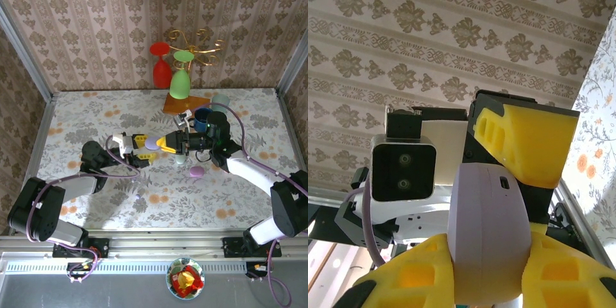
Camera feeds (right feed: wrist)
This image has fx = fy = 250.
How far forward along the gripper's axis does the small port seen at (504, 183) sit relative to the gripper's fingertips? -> 0.013 m in the pointing direction.
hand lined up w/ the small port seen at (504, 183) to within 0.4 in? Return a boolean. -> false
